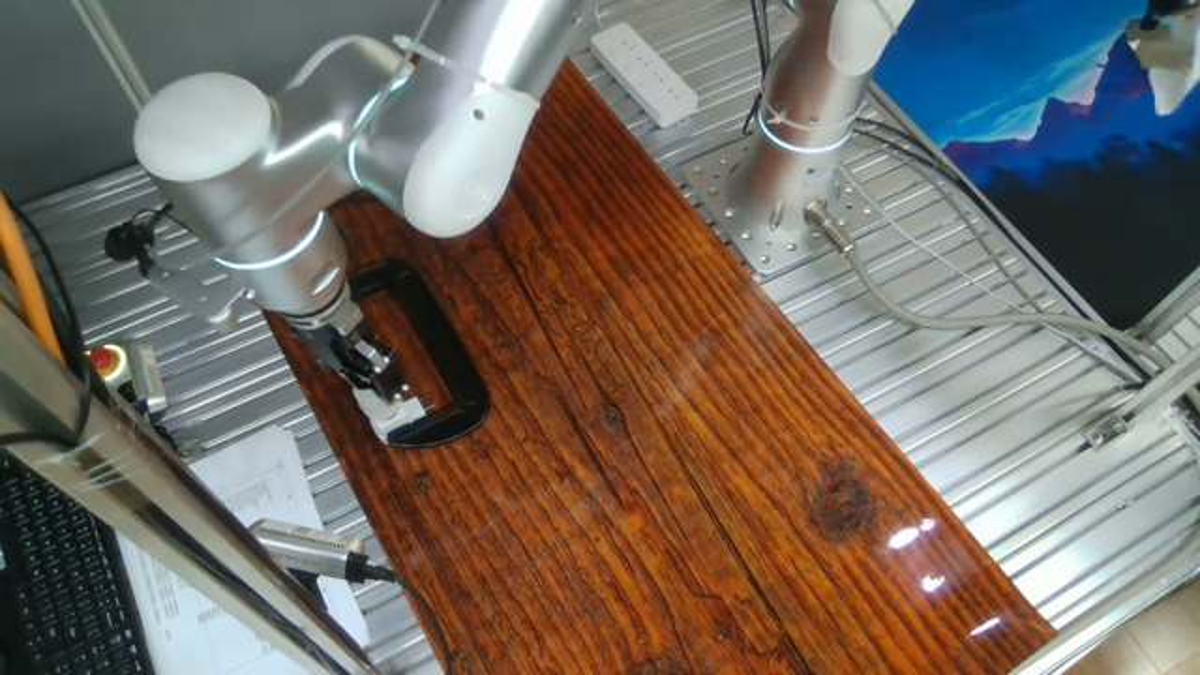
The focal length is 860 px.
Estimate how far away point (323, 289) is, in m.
0.744
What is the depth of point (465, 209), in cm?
63.8
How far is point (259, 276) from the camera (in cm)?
70.1
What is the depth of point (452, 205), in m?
0.624
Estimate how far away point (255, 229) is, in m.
0.645
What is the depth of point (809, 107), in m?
1.046
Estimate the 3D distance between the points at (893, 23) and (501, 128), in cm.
55.5
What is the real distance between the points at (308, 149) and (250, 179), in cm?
4.5
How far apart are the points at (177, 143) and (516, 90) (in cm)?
22.6
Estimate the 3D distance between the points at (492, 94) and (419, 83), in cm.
5.6
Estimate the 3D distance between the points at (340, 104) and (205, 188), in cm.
11.0
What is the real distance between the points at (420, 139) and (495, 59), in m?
0.076
